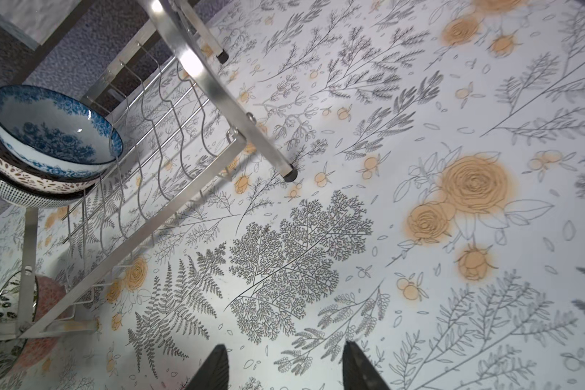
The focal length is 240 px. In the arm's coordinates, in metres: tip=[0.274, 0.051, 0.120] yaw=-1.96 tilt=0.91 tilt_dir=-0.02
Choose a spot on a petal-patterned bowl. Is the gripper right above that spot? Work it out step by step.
Petal-patterned bowl: at (20, 172)
Where the gripper would land: (343, 338)
Error right in the picture ~ -0.302 m
Error up in the picture ~ 0.143 m
Picture right, in the arm's axes = (cos(yaw), sin(yaw)) = (cos(-1.96), sin(-1.96)) = (-0.379, -0.925)
Picture up, in the arm's axes = (-sin(yaw), cos(yaw)) = (0.925, -0.379)
Move = error right * picture right + error up * picture up = -0.302 * (-0.379, -0.925) + 0.143 * (0.925, -0.379) = (0.247, 0.225) m
Target = tip + move = (0.274, 0.051) + (0.247, 0.225) = (0.521, 0.276) m
Length of the move = sqrt(0.247**2 + 0.225**2) = 0.334 m
Lined up (within 0.02 m)? 0.334 >= 0.02, so no
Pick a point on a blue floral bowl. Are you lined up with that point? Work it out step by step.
Blue floral bowl: at (56, 134)
Where the gripper would land: (343, 338)
Error right in the picture ~ -0.336 m
Error up in the picture ~ 0.218 m
Picture right, in the arm's axes = (cos(yaw), sin(yaw)) = (cos(-1.96), sin(-1.96)) = (-0.379, -0.925)
Picture up, in the arm's axes = (-sin(yaw), cos(yaw)) = (0.925, -0.379)
Move = error right * picture right + error up * picture up = -0.336 * (-0.379, -0.925) + 0.218 * (0.925, -0.379) = (0.329, 0.228) m
Target = tip + move = (0.274, 0.051) + (0.329, 0.228) = (0.603, 0.279) m
Length of the move = sqrt(0.329**2 + 0.228**2) = 0.400 m
Lined up (within 0.02 m)? 0.400 >= 0.02, so no
